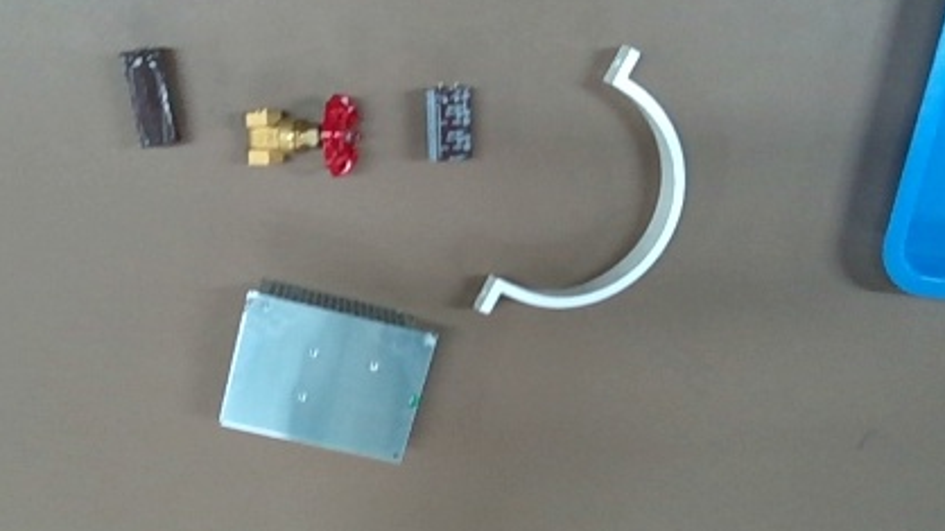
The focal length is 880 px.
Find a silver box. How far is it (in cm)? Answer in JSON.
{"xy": [328, 371], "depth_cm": 59.3}
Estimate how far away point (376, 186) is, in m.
0.60
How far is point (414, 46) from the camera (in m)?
0.57
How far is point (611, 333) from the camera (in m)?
0.63
